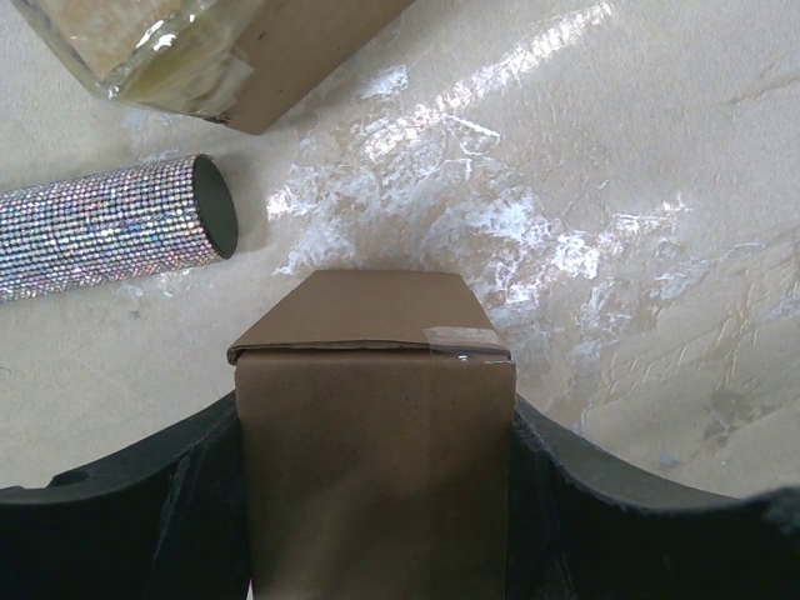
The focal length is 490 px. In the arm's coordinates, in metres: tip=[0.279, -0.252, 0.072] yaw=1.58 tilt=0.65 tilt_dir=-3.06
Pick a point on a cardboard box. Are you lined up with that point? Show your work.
Cardboard box: pixel (376, 378)
Where the gripper would land if lowered straight down: (381, 384)
Offset right in the image ≈ 0.003 m
Offset up in the image ≈ 0.018 m
Image right, in the arm's axes = (cos(yaw), sin(yaw)) = (cos(1.58), sin(1.58)) = (-0.009, 1.000)
Image up, in the arm's axes = (-sin(yaw), cos(yaw)) = (-1.000, -0.009)
Move = offset right × image right + offset up × image up = 0.003 × (-0.009, 1.000) + 0.018 × (-1.000, -0.009) = (-0.018, 0.003) m
Target = tip + move = (0.279, -0.252) + (-0.018, 0.003) = (0.261, -0.249) m
Length of the move = √((-0.018)² + 0.003²) = 0.018 m
Lined up (within 0.02 m)? 0.018 < 0.02, so yes
